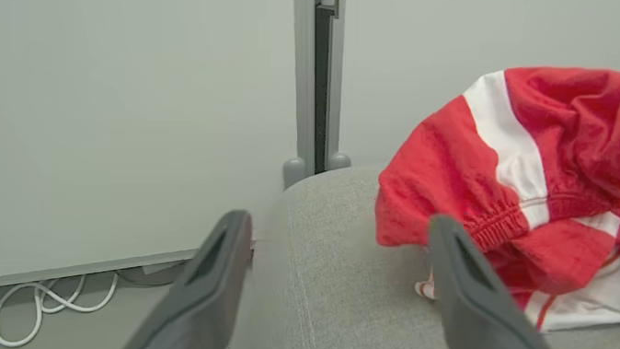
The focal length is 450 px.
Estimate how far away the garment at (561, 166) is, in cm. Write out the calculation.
True size: about 16.5 cm
Edge pixels: (558, 328), (563, 69)
Size in pixels = sqrt((563 - 558)^2 + (328 - 69)^2) = 259 px
Depth = focal length * true size / size in pixels = 450 * 16.5 / 259 = 28.7 cm
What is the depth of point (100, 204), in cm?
71.4
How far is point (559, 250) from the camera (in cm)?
25.7
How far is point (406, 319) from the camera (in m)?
0.292
